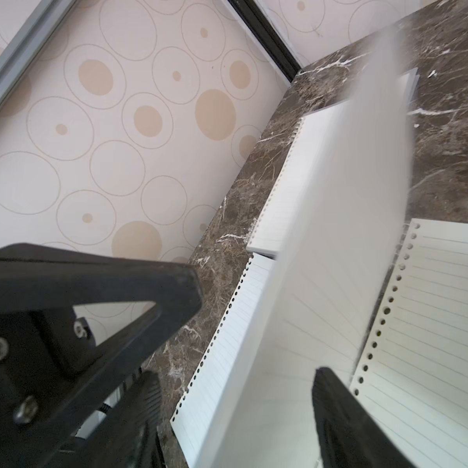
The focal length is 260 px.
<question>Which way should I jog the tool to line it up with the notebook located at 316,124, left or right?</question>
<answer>Measured against the claw, the notebook located at 316,124 lies right.</answer>
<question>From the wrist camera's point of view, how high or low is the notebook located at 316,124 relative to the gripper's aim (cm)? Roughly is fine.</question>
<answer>According to the wrist camera, the notebook located at 316,124 sits relative to the claw's center line at 4 centimeters up.</answer>
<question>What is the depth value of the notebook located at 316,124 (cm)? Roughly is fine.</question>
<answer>From the lens, the notebook located at 316,124 is about 44 centimeters away.</answer>
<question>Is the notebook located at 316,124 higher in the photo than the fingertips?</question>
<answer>Yes.</answer>
